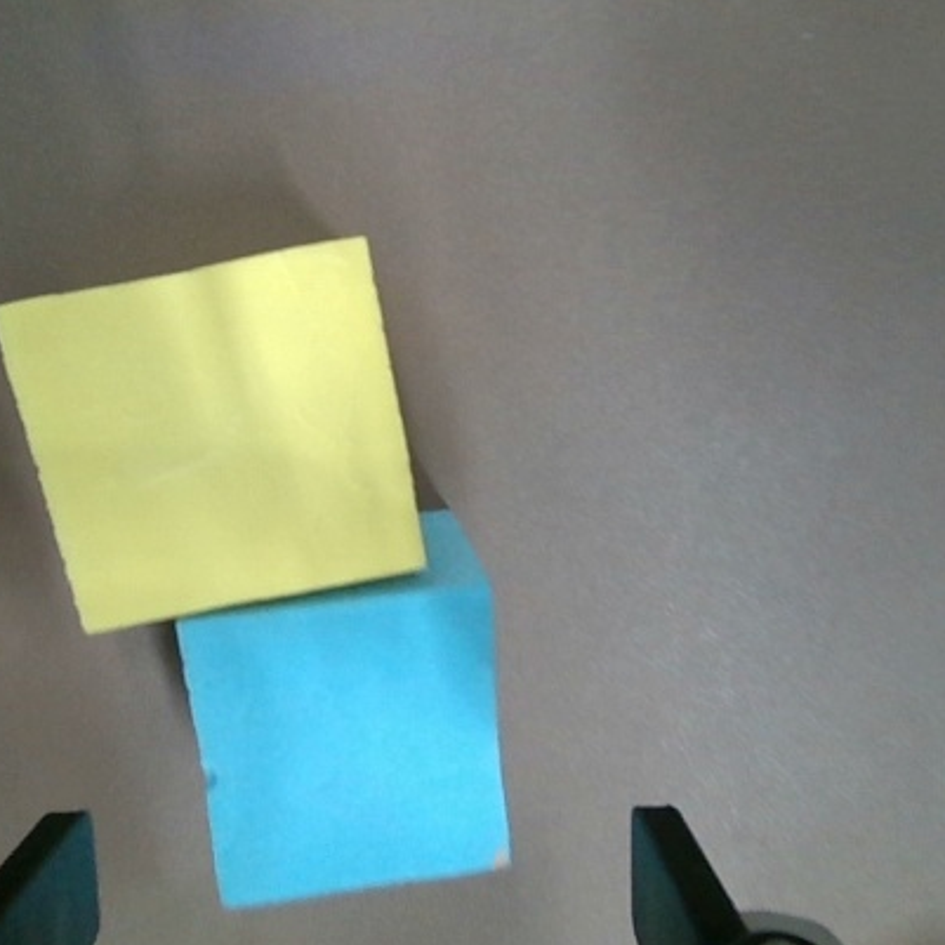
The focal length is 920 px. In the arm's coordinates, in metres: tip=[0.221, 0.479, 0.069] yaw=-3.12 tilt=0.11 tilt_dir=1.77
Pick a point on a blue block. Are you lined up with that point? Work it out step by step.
Blue block: at (342, 705)
Going straight down, the gripper lands at: (367, 776)
Offset right in the image ~ -0.005 m
Offset up in the image ~ 0.015 m
Image right, in the arm's axes = (cos(yaw), sin(yaw)) = (cos(-3.12), sin(-3.12)) = (-1.000, -0.022)
Image up, in the arm's axes = (-sin(yaw), cos(yaw)) = (0.022, -1.000)
Move = offset right * image right + offset up * image up = -0.005 * (-1.000, -0.022) + 0.015 * (0.022, -1.000) = (0.005, -0.015) m
Goal = tip + move = (0.221, 0.479) + (0.005, -0.015) = (0.226, 0.464) m
Distance to move = sqrt(0.005**2 + (-0.015)**2) = 0.016 m
Lined up (within 0.02 m)? 0.016 < 0.02, so yes
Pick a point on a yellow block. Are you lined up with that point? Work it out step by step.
Yellow block: at (213, 423)
Going straight down, the gripper lands at: (367, 776)
Offset right in the image ~ -0.025 m
Offset up in the image ~ 0.071 m
Image right, in the arm's axes = (cos(yaw), sin(yaw)) = (cos(-3.12), sin(-3.12)) = (-1.000, -0.022)
Image up, in the arm's axes = (-sin(yaw), cos(yaw)) = (0.022, -1.000)
Move = offset right * image right + offset up * image up = -0.025 * (-1.000, -0.022) + 0.071 * (0.022, -1.000) = (0.027, -0.070) m
Goal = tip + move = (0.221, 0.479) + (0.027, -0.070) = (0.248, 0.409) m
Distance to move = sqrt(0.027**2 + (-0.070)**2) = 0.075 m
Lined up (within 0.02 m)? 0.075 >= 0.02, so no
